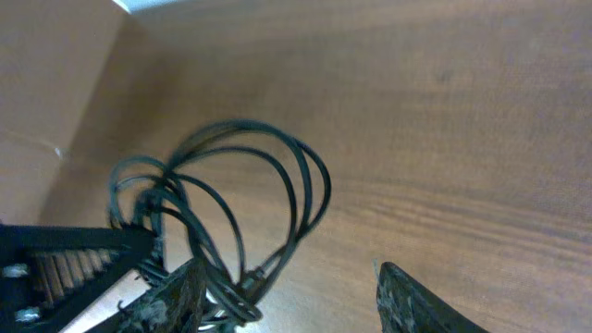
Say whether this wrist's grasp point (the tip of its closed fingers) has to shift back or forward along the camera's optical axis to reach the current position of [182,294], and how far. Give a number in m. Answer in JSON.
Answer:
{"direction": "back", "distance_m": 0.019}

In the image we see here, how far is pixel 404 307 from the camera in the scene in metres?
0.072

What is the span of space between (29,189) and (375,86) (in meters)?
0.774

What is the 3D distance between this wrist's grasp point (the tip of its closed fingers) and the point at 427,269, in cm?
26.6

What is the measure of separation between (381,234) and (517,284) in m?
0.129

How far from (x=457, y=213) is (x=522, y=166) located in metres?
0.077

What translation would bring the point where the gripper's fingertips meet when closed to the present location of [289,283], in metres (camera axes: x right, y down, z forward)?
(-0.004, 0.111, 0.278)

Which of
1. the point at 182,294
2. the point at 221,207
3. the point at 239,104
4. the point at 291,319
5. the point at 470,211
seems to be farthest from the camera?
the point at 239,104

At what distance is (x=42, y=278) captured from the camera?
0.465 feet

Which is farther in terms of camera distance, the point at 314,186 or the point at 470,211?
the point at 314,186

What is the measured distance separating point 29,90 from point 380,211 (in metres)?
0.773

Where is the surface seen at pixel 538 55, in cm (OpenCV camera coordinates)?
(26.6, -12.0, 32.3)

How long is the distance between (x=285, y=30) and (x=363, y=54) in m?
0.160

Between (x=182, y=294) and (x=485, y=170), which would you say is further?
(x=485, y=170)

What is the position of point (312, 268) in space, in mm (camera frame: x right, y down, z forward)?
(23, 125, 366)

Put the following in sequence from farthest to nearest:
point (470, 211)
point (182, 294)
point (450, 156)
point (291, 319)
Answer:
point (291, 319) → point (450, 156) → point (470, 211) → point (182, 294)

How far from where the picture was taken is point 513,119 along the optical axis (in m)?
0.315

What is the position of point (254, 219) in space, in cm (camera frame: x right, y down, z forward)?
(-5.4, 7.6, 42.4)

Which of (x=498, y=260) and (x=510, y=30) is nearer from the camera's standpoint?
(x=498, y=260)

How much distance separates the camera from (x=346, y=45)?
0.445 m

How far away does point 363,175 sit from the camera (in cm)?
37.2

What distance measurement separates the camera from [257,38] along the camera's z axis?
0.541 meters

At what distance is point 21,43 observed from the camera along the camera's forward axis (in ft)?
2.063

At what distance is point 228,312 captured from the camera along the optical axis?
0.185m

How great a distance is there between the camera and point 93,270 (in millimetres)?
157

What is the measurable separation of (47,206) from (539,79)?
3.085 feet

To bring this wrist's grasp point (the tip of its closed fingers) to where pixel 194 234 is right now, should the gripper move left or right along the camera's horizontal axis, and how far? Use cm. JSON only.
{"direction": "left", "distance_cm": 6.4}
